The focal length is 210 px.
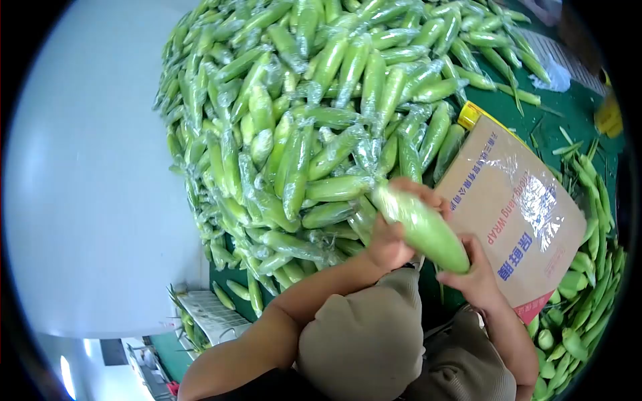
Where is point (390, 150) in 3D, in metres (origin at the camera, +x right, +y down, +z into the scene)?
(0.201, -0.140, 0.536)

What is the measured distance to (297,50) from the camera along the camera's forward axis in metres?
0.423

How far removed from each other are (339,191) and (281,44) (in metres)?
0.415

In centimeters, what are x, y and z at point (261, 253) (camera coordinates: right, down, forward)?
(-17.6, 16.3, 60.2)

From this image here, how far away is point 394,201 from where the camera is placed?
232 millimetres

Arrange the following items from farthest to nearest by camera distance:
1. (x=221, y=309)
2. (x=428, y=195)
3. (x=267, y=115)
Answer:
1. (x=221, y=309)
2. (x=267, y=115)
3. (x=428, y=195)

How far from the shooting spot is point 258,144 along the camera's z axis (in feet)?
1.578

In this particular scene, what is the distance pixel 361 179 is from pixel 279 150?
24.0cm

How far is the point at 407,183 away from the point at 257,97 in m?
0.408

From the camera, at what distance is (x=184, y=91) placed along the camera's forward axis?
2.113ft

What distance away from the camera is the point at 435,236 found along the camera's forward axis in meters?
0.236

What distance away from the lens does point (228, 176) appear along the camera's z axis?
0.585 metres

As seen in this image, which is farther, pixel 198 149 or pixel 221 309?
pixel 221 309

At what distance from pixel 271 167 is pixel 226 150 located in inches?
5.91

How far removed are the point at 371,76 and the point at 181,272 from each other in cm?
164.1

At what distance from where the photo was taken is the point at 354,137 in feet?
1.364

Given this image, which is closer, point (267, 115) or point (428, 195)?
point (428, 195)

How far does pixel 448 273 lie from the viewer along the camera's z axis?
25.0 cm

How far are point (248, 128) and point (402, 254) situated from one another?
1.692 feet

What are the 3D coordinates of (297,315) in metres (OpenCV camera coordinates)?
(-0.035, 0.195, 0.309)

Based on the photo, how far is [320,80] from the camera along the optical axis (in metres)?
0.447

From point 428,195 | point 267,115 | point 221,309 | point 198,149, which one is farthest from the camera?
point 221,309
